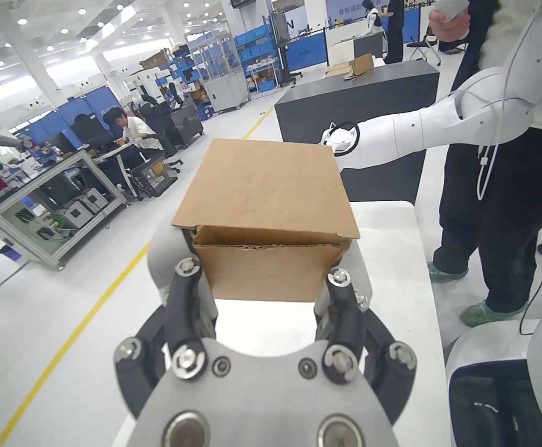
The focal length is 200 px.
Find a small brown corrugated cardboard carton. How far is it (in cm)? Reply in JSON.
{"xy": [266, 211], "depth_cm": 9.6}
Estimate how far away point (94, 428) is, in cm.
96.8
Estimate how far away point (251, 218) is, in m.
0.093
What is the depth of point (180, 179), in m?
3.092
